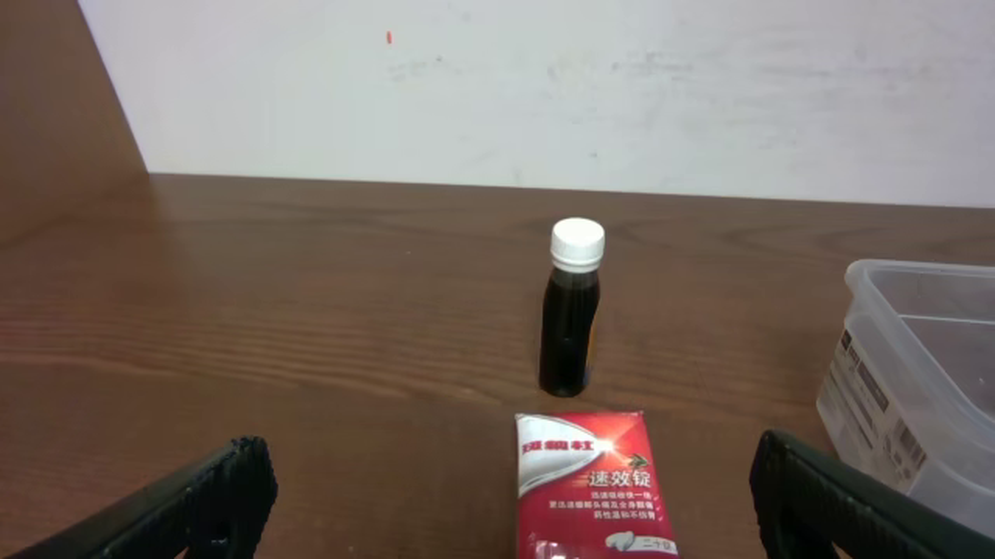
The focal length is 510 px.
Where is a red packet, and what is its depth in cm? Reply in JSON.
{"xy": [593, 511], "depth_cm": 22.4}
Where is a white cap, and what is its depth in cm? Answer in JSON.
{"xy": [579, 233], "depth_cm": 28.1}
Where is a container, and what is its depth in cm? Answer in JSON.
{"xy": [907, 396], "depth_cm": 22.8}
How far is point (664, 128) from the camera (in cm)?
55.0
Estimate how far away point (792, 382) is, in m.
0.339
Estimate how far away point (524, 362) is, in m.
0.360
